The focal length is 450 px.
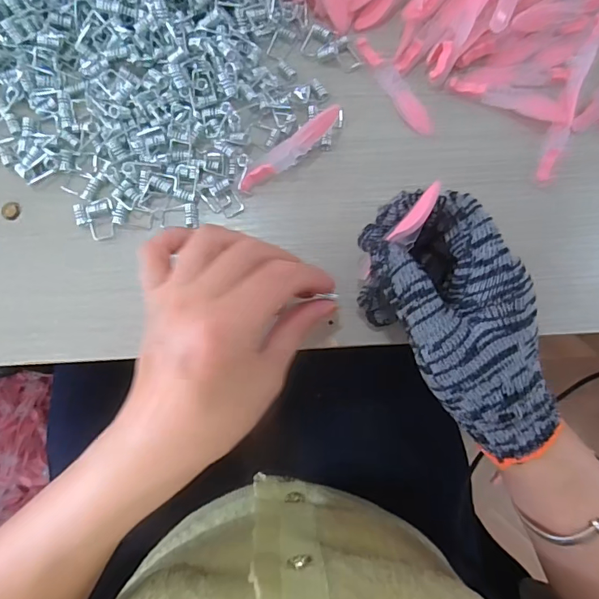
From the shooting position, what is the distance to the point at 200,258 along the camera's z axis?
0.223 m

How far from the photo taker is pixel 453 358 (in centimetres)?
21.3

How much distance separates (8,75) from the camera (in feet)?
0.925

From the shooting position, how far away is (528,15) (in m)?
0.299

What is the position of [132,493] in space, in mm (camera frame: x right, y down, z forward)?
(-81, 95, 219)

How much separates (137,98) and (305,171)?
4.54 inches

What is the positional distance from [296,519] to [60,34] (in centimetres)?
35.4

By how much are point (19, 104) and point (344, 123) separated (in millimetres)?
208

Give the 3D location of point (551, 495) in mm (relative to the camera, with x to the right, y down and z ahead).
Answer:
(138, 107, 246)

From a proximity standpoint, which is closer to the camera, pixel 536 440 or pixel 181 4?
pixel 536 440

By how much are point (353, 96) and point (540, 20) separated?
13.8cm

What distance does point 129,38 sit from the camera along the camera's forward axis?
0.927 feet

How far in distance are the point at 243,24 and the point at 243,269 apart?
7.14 inches

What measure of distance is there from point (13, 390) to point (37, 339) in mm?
724

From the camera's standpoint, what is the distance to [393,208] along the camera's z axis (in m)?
0.231

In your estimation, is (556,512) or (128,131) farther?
(128,131)

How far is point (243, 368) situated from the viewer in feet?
0.686

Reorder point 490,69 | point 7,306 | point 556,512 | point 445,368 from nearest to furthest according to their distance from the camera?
point 445,368, point 556,512, point 7,306, point 490,69

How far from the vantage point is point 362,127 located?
11.71 inches

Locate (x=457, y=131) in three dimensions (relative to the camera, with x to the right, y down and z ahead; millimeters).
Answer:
(104, -111, 296)

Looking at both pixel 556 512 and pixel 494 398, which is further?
pixel 556 512

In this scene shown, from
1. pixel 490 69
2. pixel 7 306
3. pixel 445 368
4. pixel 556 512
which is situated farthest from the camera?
pixel 490 69

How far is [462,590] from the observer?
0.241 metres
